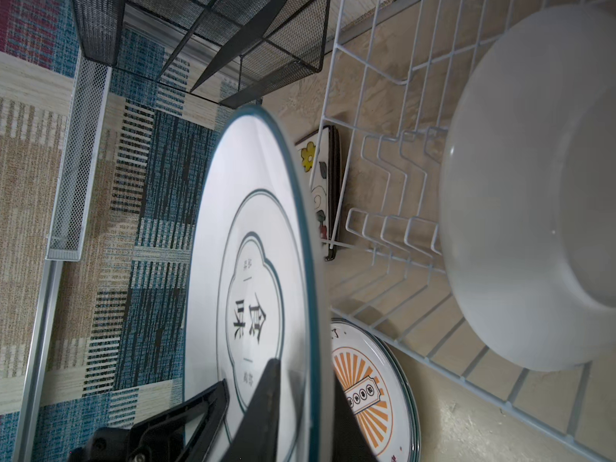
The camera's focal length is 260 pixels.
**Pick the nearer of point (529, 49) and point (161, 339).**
point (529, 49)

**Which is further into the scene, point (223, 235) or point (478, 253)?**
point (223, 235)

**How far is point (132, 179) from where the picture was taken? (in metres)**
0.620 m

